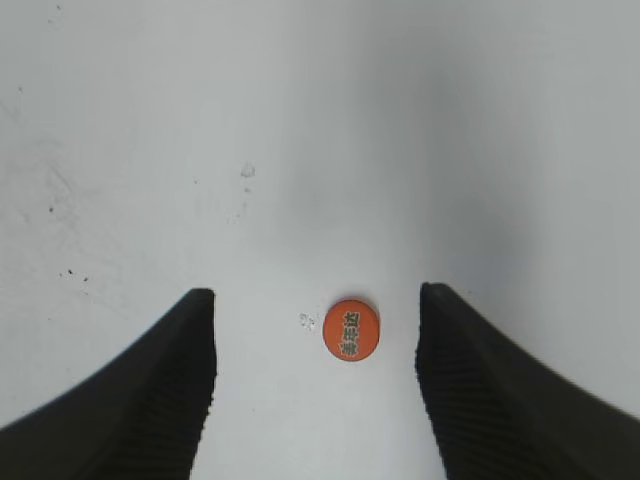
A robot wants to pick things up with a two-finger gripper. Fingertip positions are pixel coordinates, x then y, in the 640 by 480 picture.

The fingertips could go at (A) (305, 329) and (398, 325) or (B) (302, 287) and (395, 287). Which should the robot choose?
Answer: A

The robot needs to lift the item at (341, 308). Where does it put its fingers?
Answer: [[302, 319], [399, 335]]

